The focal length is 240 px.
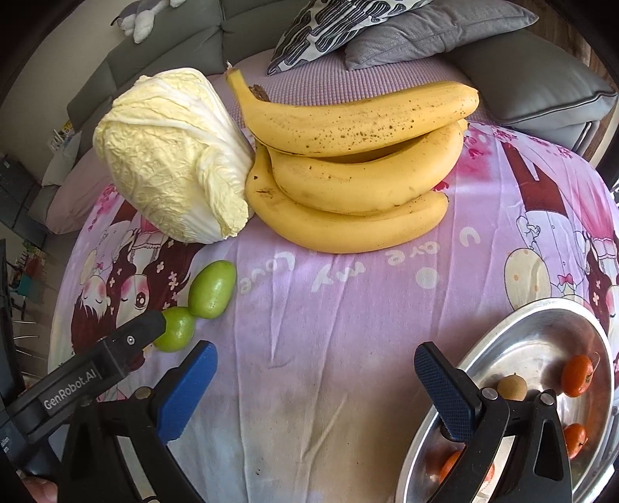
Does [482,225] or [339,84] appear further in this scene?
[339,84]

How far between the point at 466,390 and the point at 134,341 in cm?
16.8

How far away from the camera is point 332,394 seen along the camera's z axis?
6.21 inches

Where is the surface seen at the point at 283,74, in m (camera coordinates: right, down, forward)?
(-0.060, -0.393, 0.350)

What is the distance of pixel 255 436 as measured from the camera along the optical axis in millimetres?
155

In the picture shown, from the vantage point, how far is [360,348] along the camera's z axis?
16.5 centimetres

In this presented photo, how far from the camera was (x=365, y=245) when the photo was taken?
18.6 cm

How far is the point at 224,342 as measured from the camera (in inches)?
7.52

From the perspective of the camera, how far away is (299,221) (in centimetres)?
18.2

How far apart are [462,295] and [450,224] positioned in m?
0.069

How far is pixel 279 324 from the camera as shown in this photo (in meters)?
0.186

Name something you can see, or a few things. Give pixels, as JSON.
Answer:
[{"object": "steel bowl", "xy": [514, 341]}, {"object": "brown fruit", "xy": [511, 386]}]

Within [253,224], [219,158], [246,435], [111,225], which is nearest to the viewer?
[219,158]

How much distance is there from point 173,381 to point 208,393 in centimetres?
13.1

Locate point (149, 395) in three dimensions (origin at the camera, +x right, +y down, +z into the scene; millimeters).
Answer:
(-58, 44, 61)

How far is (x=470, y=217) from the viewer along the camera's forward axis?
0.183 meters

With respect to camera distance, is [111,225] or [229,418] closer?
[229,418]

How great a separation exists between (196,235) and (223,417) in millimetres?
159
